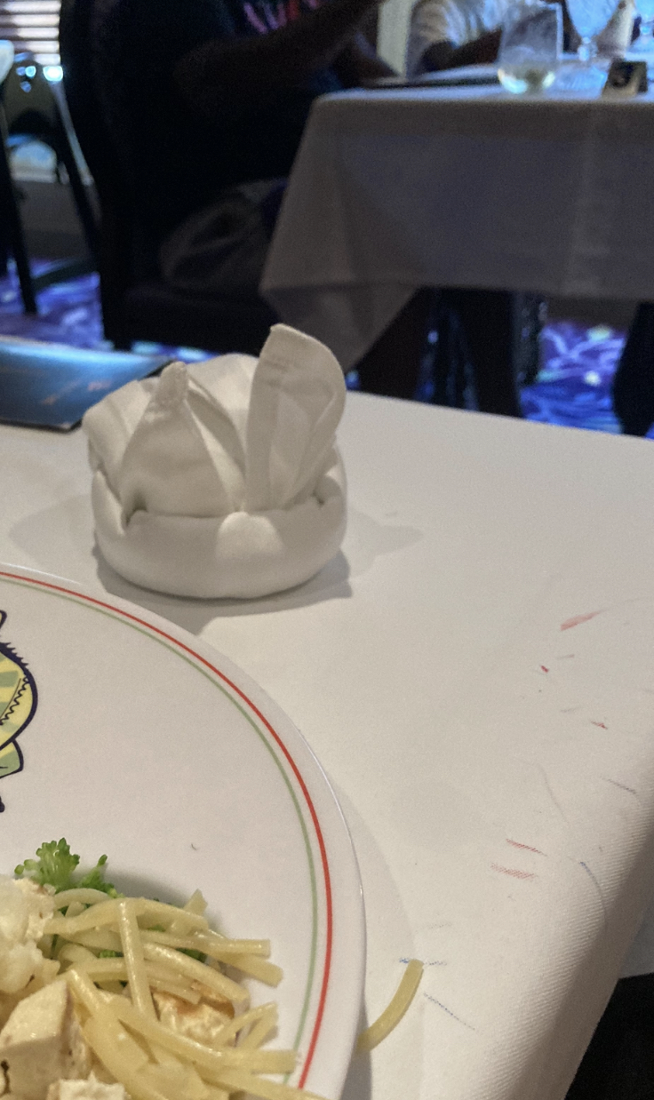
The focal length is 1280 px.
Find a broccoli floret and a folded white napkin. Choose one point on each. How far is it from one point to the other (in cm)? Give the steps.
Broccoli floret: pixel (64, 869), depth ≈ 42.5 cm
Folded white napkin: pixel (223, 472), depth ≈ 61.1 cm
Offset in the image plane ≈ 14.7 cm
Depth offset = 61.1 − 42.5 = 18.6 cm
Distance = √(offset in the image plane² + depth offset²) = √(14.7² + 18.6²) = 23.7 cm
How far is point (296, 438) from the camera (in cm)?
60.4
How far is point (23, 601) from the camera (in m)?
0.540
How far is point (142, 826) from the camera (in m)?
0.444
